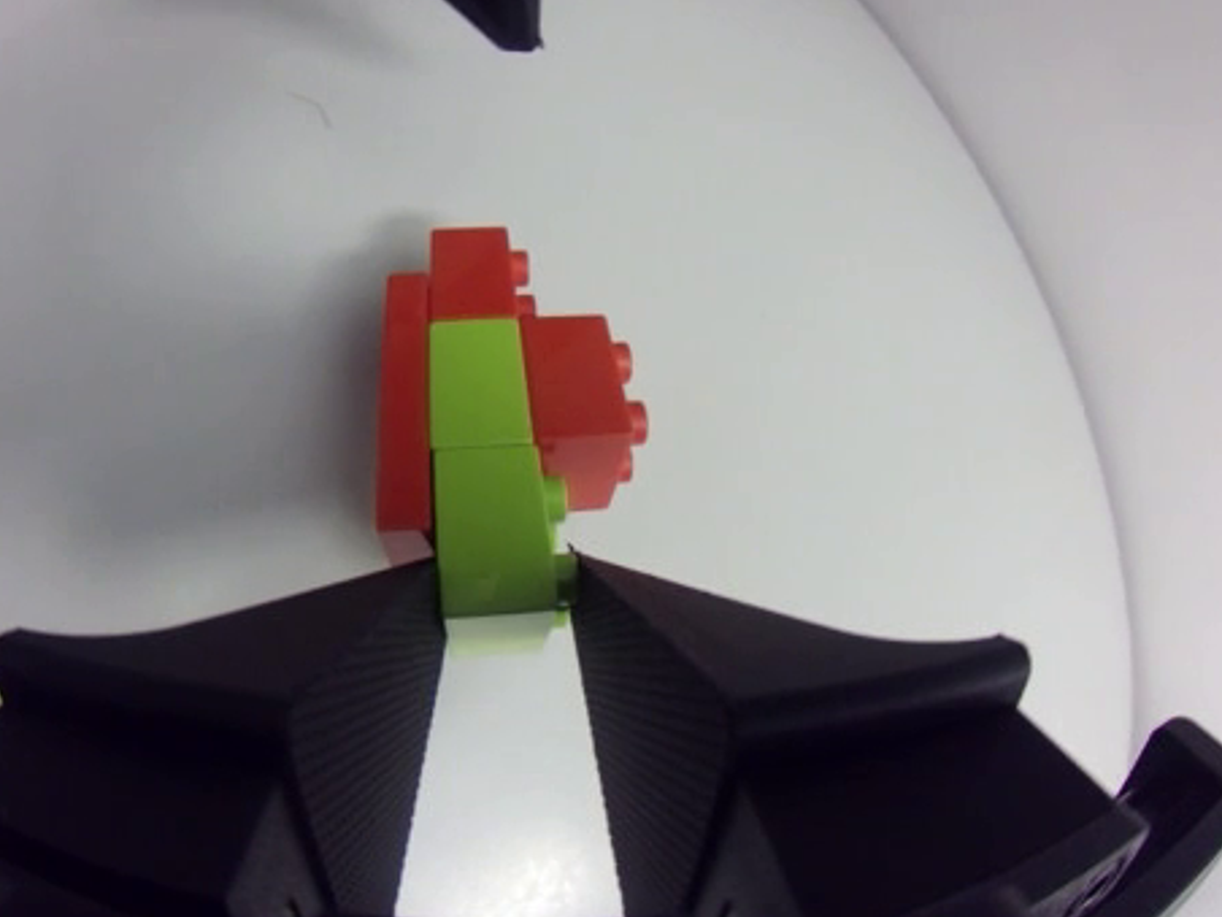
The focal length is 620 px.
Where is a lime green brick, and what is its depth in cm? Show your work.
Location: (479, 407)
Opposite edges: (431, 384), (525, 384)
Apparent size = 525 - 431 = 94 px
True size ≈ 2.0 cm
Distance from the camera = focal length * true size / apparent size = 620 * 2.0 / 94 = 13.2 cm
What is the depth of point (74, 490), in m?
0.121
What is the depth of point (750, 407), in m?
0.205
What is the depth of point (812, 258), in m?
0.248
